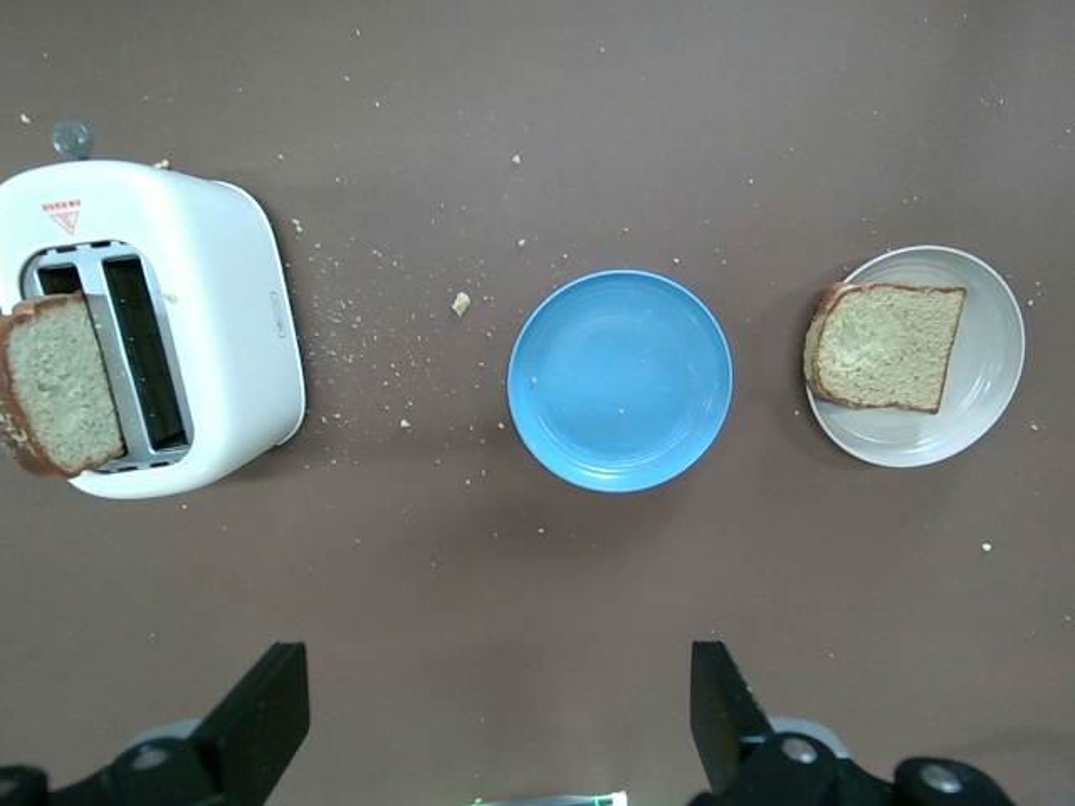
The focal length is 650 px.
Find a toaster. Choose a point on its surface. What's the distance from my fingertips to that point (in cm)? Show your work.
Where the fingertips would meet: pixel (502, 656), depth ~ 16.4 cm
Toaster: pixel (170, 252), depth ~ 40.9 cm
Forward = object depth - fingertip depth = 40.9 - 16.4 = 24.5 cm
Right of the fingertips ~ -22.6 cm
Down from the fingertips ~ -16.2 cm
Total distance = sqrt(forward**2 + right**2 + down**2) = sqrt(24.5**2 + (-22.6)**2 + (-16.2)**2) = 37.1 cm
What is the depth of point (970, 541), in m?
0.633
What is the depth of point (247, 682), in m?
0.129
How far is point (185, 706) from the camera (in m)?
0.657
